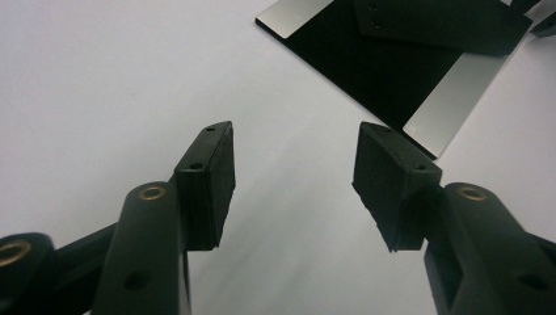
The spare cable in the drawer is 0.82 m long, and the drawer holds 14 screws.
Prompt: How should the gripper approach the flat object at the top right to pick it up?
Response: Grip it gently by its edges

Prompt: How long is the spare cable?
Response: 0.82 m

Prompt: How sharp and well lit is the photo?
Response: The photo is evenly lit but a little soft and grainy.

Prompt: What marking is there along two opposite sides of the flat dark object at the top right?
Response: Silvery bands

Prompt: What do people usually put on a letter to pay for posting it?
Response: A postage stamp

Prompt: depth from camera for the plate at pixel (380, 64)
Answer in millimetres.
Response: 207 mm

